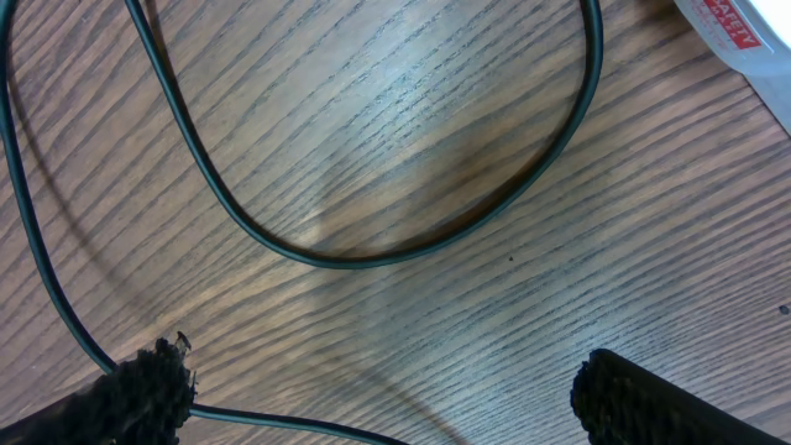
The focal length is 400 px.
sideways move to the socket at pixel 739,36 (centimeters; use signs: + is right) = 8.6
wrist cam up-down from the gripper's centerline to the socket at pixel 739,36 (centimeters; use signs: + is down) = -7.2
TCP advance needed to reach the socket at pixel 739,36 (centimeters) = 3.7
